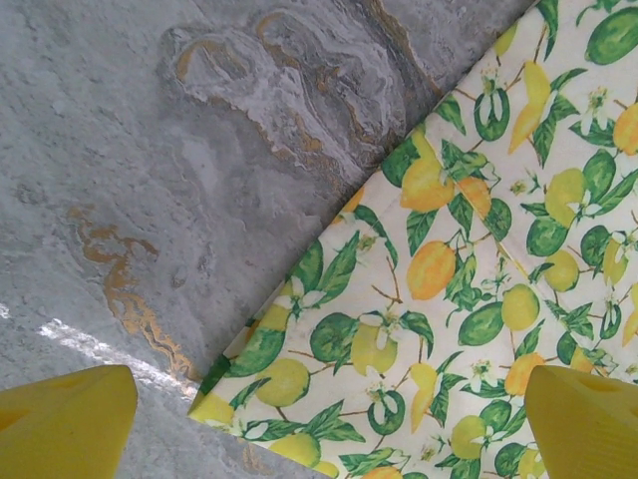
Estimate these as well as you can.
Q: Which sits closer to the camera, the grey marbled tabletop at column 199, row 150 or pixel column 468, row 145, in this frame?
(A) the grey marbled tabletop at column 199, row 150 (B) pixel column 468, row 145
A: (A) the grey marbled tabletop at column 199, row 150
